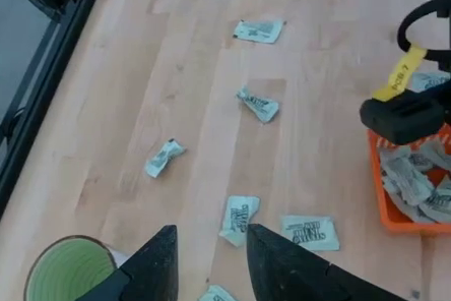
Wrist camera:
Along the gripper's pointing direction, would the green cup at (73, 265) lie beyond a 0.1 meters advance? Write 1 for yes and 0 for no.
1
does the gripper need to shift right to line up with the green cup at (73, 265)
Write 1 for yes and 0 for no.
0
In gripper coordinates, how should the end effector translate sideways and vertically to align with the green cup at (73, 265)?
left by 0.099 meters / down by 0.108 meters
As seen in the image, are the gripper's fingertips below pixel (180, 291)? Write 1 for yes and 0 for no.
0
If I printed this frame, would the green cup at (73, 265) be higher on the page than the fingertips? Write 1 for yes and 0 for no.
0
